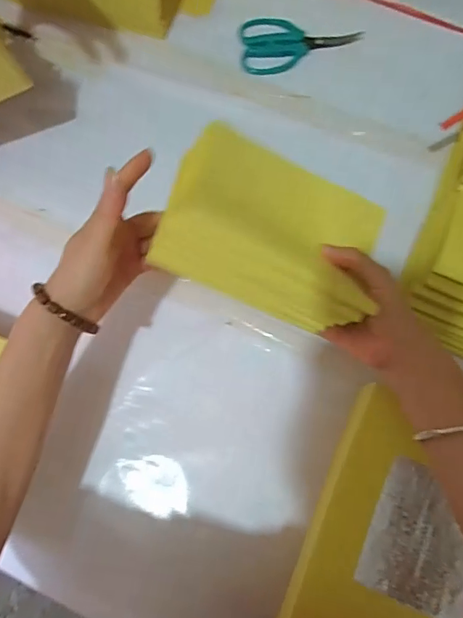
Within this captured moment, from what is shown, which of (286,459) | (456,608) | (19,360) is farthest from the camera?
(286,459)

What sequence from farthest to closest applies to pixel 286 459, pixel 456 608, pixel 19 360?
pixel 286 459
pixel 456 608
pixel 19 360

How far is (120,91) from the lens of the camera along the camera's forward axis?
56.0cm

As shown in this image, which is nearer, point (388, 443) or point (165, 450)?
point (388, 443)

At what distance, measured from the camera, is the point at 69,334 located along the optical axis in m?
0.335

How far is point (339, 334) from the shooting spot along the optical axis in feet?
1.252

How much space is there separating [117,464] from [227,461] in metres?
0.110

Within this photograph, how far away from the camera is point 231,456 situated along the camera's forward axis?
17.94 inches

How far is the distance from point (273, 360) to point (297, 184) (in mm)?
191

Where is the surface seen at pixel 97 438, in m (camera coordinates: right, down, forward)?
(-0.135, 0.130, 0.447)

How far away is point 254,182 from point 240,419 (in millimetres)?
244

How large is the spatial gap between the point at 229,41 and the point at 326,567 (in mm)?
601

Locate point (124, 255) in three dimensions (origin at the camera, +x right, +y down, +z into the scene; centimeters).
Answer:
(-8.9, -4.5, 37.0)

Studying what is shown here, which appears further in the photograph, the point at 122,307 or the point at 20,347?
the point at 122,307

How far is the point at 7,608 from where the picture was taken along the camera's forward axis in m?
1.194

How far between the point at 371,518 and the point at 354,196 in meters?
0.265

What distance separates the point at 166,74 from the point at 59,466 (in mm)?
484

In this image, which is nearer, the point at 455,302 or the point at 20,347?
the point at 20,347

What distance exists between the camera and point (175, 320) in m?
0.477

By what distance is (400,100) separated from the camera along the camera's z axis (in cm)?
61.3

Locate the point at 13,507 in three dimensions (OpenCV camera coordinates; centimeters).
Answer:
(-15.8, 14.3, 32.0)

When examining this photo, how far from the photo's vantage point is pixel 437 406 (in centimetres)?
31.7

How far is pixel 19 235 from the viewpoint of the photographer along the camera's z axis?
51.0 centimetres
